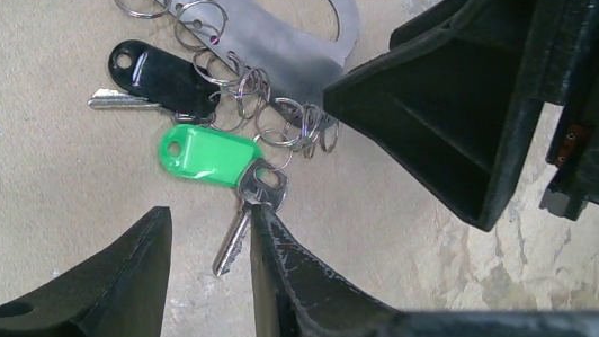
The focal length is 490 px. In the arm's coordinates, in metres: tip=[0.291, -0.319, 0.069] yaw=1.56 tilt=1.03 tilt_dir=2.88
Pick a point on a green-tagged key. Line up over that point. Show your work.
Green-tagged key: pixel (207, 156)
Spot straight below the gripper: (165, 212)
Gap right in the image ≈ 0.016 m
Gap up in the image ≈ 0.023 m
Image right, in the arm's axes = (cos(yaw), sin(yaw)) = (cos(1.56), sin(1.56)) = (0.011, 1.000)
Image up, in the arm's axes = (-sin(yaw), cos(yaw)) = (-1.000, 0.011)
Move = gap right · image right + gap up · image up = 0.016 · (0.011, 1.000) + 0.023 · (-1.000, 0.011) = (-0.023, 0.016) m
New position = tip + move = (0.291, -0.319) + (-0.023, 0.016) = (0.268, -0.303) m
Distance to move = √((-0.023)² + 0.016²) = 0.028 m
Lined up before moving (within 0.02 m)? 0.028 ≥ 0.02, so no
